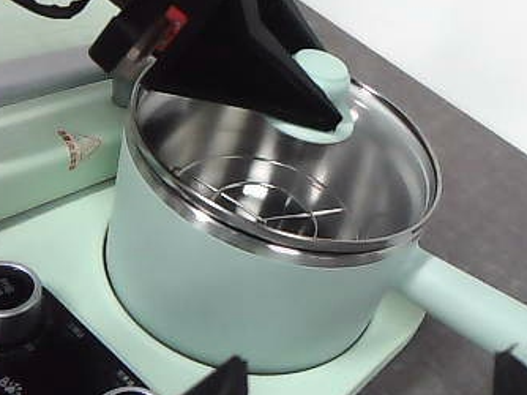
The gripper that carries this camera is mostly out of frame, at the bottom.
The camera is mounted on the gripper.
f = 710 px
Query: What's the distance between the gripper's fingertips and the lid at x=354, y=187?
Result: Roughly 27.9 cm
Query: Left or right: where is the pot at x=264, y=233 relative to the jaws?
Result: Left
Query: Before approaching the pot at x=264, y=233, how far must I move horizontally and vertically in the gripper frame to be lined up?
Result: Left by 4.4 cm, down by 4.4 cm
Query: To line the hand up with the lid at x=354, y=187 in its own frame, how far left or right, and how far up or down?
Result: Left by 0.9 cm, down by 6.2 cm
